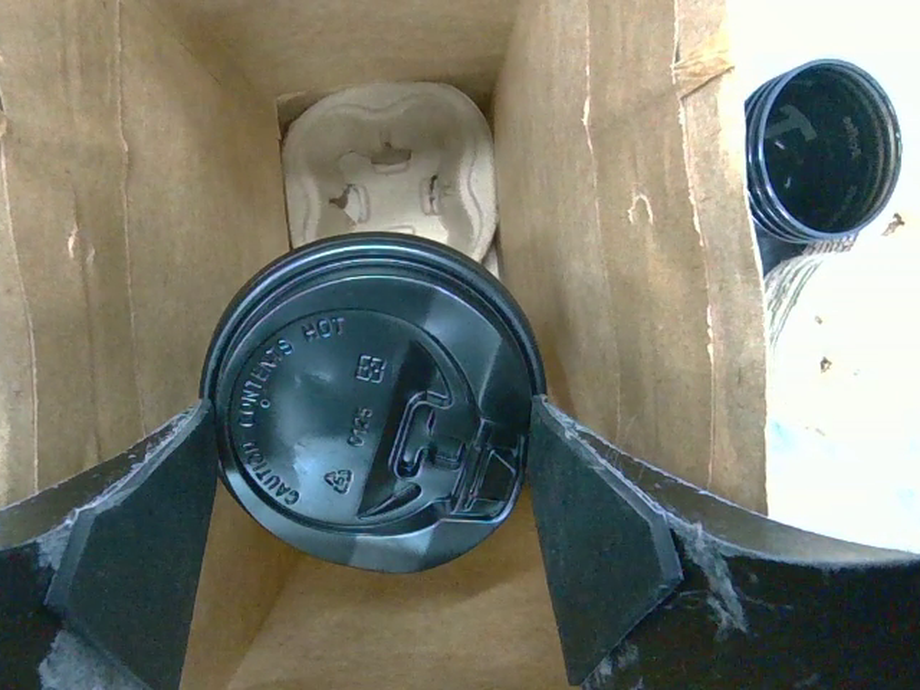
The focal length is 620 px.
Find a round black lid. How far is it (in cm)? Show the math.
Location: (373, 377)
Opposite edges: (329, 559), (410, 237)
Size in pixels = sqrt((410 - 329)**2 + (559 - 237)**2) = 332 px
Real size ~ 8.5 cm
Depth = focal length * real size / size in pixels = 620 * 8.5 / 332 = 15.9 cm
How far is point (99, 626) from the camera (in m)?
0.08
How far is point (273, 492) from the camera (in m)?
0.15
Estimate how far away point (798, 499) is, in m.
0.45
